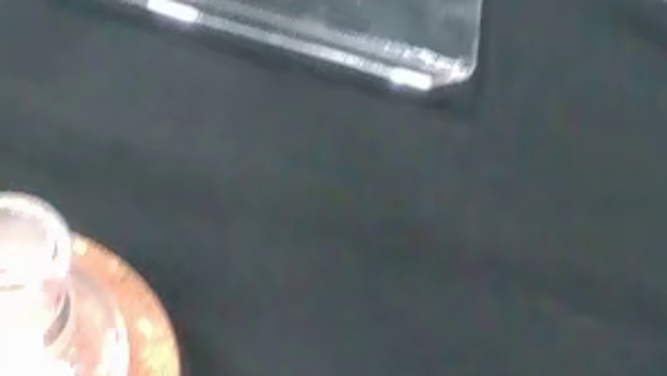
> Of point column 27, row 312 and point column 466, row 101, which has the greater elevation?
It's point column 27, row 312.
